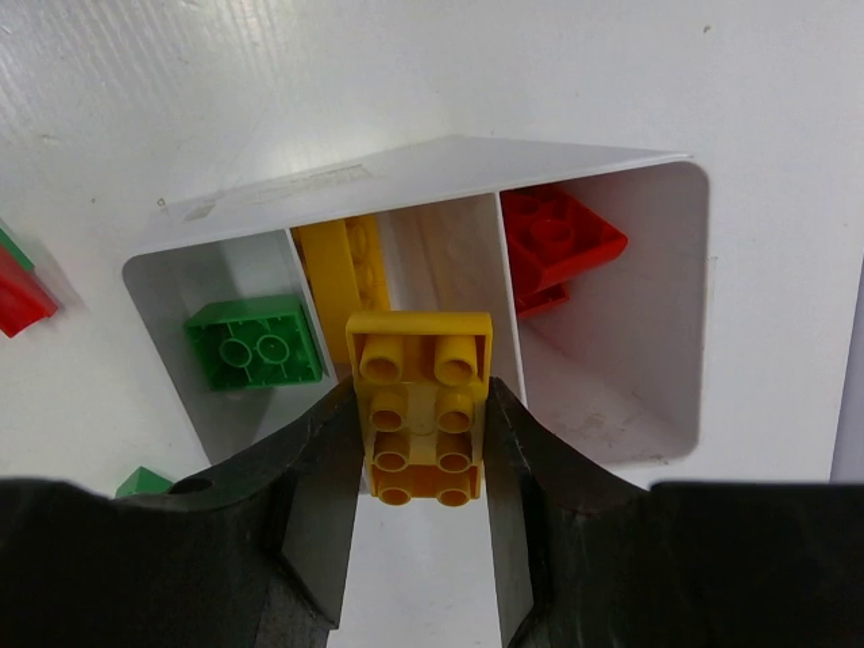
> In a left-right flipped copy of this picture, which side would the yellow brick @ x=421, y=365 be on relative to the small green brick @ x=142, y=479, right or left?
Left
> After turning the picture upside down, would the small green brick @ x=142, y=479 end up nearer the bottom edge than the yellow brick @ x=421, y=365?
No
> If the camera photo were rotated 360 degrees, which side of the small green brick @ x=142, y=479 would the yellow brick @ x=421, y=365 appear on: left or right?
Right
> In a y-up frame laid over the photo, is the y component of the offset vector from the yellow brick @ x=421, y=365 toward the small green brick @ x=142, y=479 positive or negative?
Negative
> In a camera frame with z pointing forward, is the z-offset from the yellow brick @ x=421, y=365 to the small green brick @ x=142, y=479 negative or positive?
Positive
